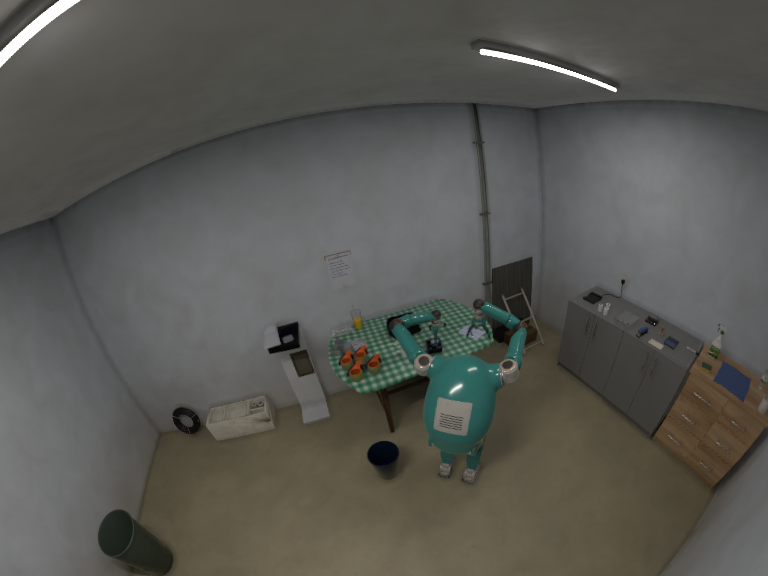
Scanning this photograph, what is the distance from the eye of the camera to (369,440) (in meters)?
2.28

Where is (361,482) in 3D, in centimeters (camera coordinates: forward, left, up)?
(189.4, 17.4, -150.4)

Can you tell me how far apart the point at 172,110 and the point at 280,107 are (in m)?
0.75

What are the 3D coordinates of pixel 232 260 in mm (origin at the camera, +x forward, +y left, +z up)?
(2111, 1218, 221)

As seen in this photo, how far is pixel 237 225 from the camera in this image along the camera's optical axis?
203.1cm

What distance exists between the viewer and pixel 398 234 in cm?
248.6

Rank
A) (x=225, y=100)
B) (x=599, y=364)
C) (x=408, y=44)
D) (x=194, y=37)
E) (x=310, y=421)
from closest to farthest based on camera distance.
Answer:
(x=194, y=37) < (x=408, y=44) < (x=225, y=100) < (x=599, y=364) < (x=310, y=421)

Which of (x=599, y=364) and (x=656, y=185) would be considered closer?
(x=656, y=185)

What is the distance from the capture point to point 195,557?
3.841 feet

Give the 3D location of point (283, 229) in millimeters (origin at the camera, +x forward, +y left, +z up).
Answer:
(2165, 792, 461)

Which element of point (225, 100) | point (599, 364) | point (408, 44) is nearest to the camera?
point (408, 44)

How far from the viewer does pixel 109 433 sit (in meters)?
1.56

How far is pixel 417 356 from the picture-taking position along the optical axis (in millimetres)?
1591

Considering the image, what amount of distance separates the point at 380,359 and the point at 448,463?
3.073 ft

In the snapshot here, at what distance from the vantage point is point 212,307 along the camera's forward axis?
2179mm

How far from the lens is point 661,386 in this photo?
54.49 inches

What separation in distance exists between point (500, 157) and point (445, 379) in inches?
88.61

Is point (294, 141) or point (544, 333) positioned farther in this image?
point (544, 333)

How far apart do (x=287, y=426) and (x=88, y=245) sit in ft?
8.38

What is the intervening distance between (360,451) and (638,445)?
2408mm

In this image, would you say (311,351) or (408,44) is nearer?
(408,44)

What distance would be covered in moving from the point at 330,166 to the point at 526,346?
2.78 meters

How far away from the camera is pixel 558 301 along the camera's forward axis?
3.02 metres
